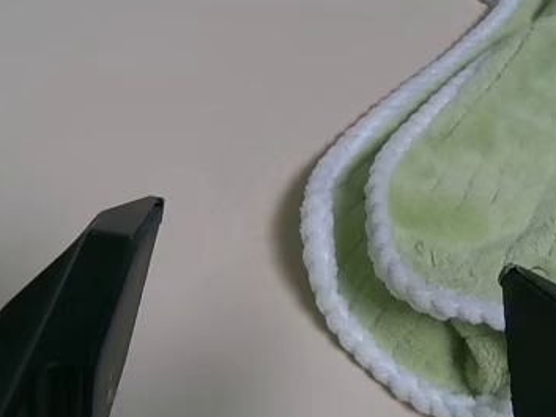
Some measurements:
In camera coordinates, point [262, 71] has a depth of 28 cm.
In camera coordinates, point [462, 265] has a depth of 23 cm.
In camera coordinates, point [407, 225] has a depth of 24 cm.
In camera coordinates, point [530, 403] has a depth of 11 cm.
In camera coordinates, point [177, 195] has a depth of 23 cm.
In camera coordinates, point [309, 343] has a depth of 22 cm.
